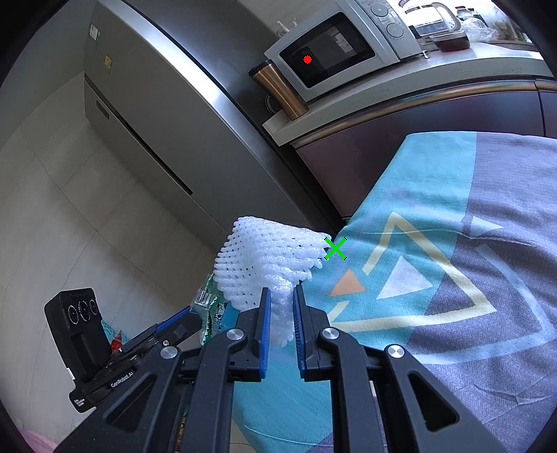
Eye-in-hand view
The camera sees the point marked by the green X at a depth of 0.230 meters.
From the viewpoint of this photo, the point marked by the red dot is 0.483 meters away.
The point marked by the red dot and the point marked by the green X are 0.629 meters apart.
